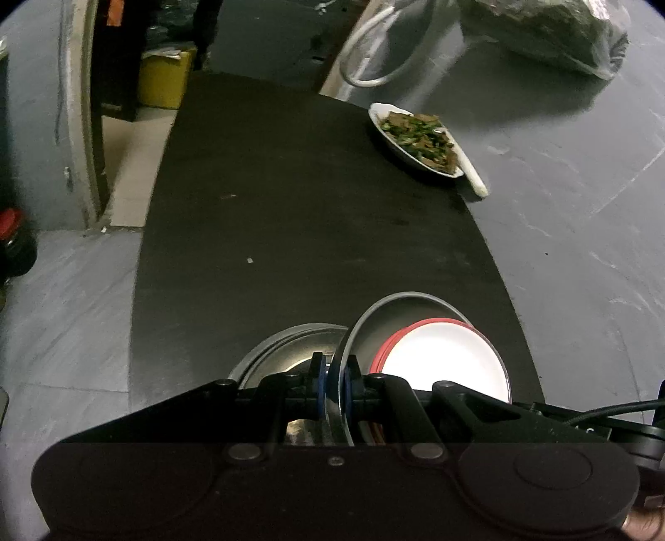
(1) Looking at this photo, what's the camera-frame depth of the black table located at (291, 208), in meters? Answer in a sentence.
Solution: The camera sees the black table located at (291, 208) at a depth of 0.326m.
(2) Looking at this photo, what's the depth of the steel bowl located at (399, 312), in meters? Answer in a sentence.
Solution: The camera sees the steel bowl located at (399, 312) at a depth of 0.182m.
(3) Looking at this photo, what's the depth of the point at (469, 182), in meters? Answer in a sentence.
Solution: The camera sees the point at (469, 182) at a depth of 0.496m.
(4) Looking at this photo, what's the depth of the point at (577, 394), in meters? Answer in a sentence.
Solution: The camera sees the point at (577, 394) at a depth of 0.322m.
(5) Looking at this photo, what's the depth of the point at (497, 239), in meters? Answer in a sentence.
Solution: The camera sees the point at (497, 239) at a depth of 0.470m.
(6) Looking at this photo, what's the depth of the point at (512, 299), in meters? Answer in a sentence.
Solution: The camera sees the point at (512, 299) at a depth of 0.441m.
